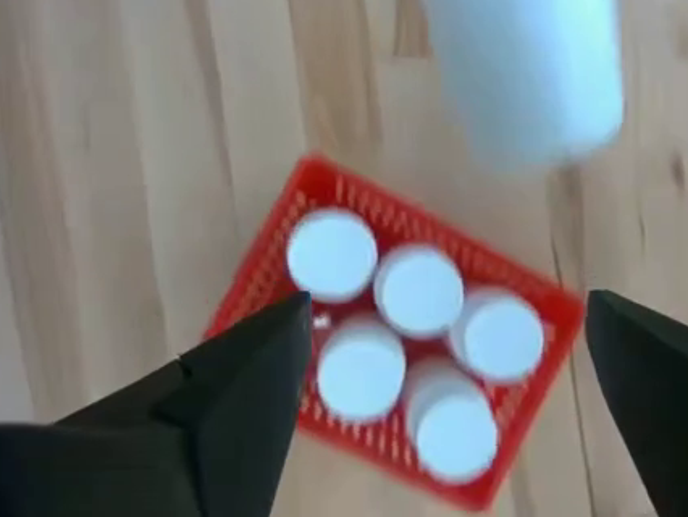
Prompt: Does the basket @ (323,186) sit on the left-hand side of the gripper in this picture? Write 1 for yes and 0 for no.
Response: 1

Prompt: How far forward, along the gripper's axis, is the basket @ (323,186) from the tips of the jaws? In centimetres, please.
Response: Something like 14.0 centimetres.

